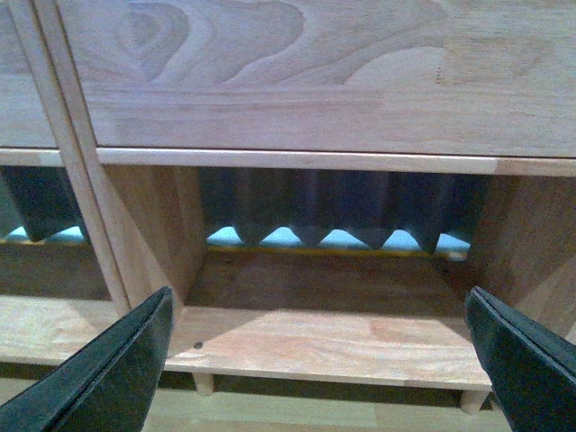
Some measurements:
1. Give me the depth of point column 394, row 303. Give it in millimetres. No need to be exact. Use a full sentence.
The distance from the camera to point column 394, row 303 comes out to 666mm.
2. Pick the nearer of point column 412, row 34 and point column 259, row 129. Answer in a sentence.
Of point column 412, row 34 and point column 259, row 129, the shallower in depth is point column 412, row 34.
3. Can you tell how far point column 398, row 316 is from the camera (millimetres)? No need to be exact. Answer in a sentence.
In camera coordinates, point column 398, row 316 has a depth of 638mm.
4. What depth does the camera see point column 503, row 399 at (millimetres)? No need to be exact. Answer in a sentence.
In this image, the depth of point column 503, row 399 is roughly 86mm.
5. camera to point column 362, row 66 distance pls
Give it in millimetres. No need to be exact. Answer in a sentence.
In this image, the depth of point column 362, row 66 is roughly 295mm.
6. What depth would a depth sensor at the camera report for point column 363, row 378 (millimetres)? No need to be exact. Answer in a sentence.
Point column 363, row 378 has a depth from the camera of 538mm.
